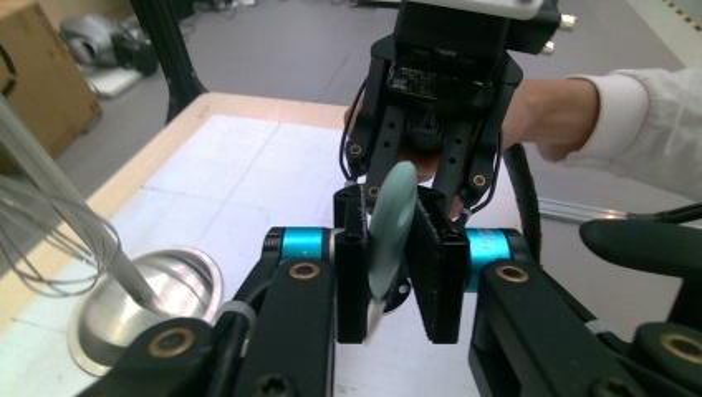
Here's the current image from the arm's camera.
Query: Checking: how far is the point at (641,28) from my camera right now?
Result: 2.49 metres from the camera.
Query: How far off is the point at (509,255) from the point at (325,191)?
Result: Around 0.41 metres, point to point.
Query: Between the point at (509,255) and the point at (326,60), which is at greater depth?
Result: The point at (326,60) is further away.
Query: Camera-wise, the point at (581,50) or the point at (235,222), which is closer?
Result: The point at (235,222) is nearer.
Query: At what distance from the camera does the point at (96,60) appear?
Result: Looks like 2.00 metres.
